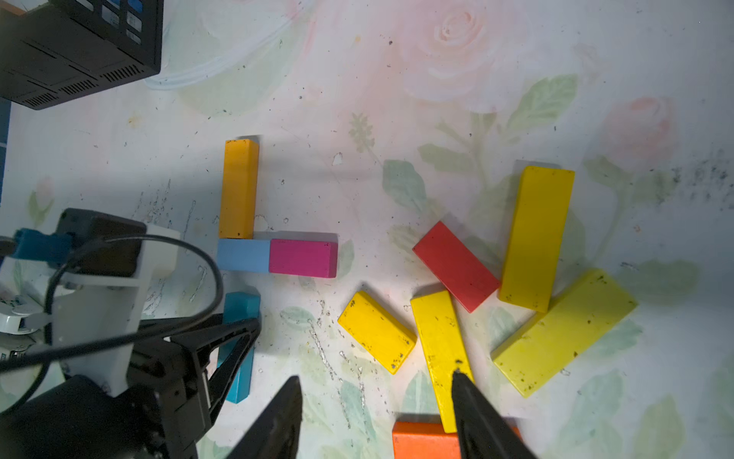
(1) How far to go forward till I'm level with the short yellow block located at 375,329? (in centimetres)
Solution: 8.9 cm.
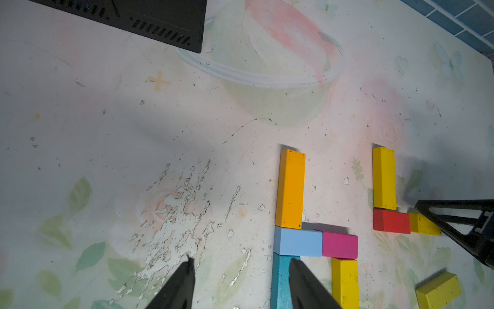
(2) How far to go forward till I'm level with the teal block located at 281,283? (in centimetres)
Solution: 5.3 cm.
